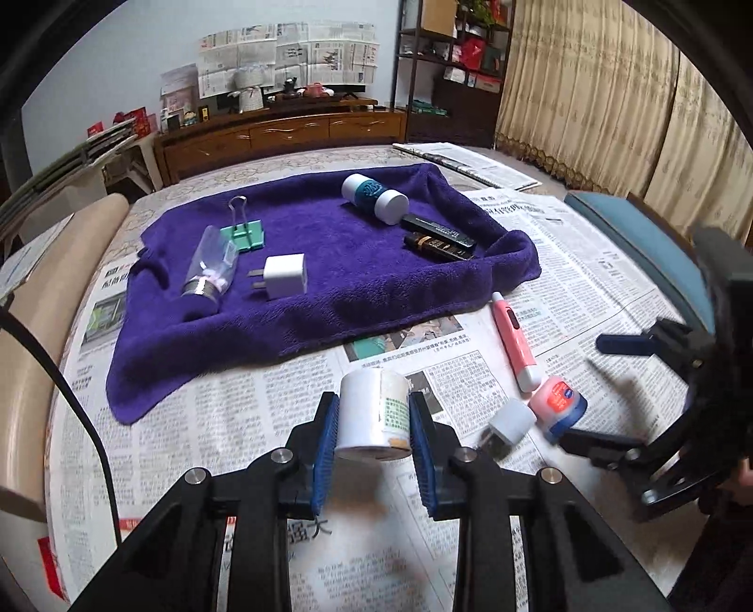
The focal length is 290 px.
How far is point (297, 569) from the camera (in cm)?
10.2
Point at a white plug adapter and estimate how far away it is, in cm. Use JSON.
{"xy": [284, 276], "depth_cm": 19.4}
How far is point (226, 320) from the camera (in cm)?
15.5
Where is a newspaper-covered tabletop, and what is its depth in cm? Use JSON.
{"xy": [245, 424], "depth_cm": 15.2}
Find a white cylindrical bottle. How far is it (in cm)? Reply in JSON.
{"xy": [373, 414], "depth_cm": 9.7}
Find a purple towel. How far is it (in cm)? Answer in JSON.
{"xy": [330, 264], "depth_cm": 24.2}
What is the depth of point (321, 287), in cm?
22.3
